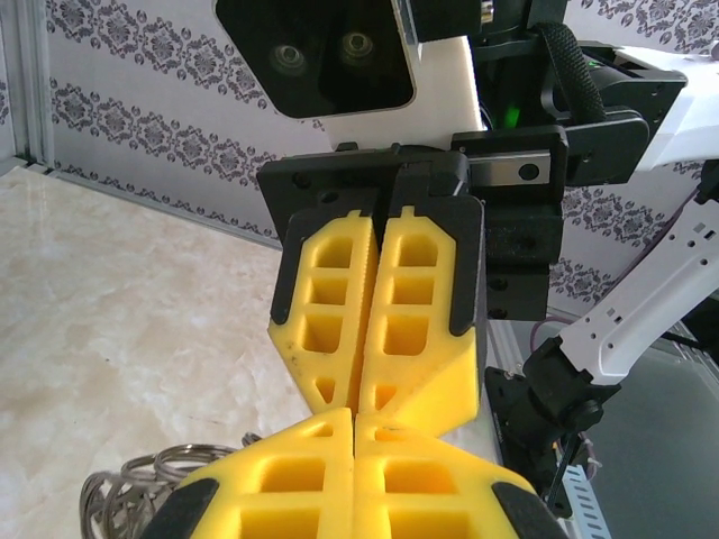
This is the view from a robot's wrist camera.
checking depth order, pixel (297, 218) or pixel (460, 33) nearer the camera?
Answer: Pixel (460, 33) is nearer the lens.
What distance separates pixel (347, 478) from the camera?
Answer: 6.5 cm.
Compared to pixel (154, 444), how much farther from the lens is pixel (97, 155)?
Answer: Just about 31.2 cm.
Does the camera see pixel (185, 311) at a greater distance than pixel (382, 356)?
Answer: yes
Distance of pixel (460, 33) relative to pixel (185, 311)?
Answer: Approximately 49.0 cm.
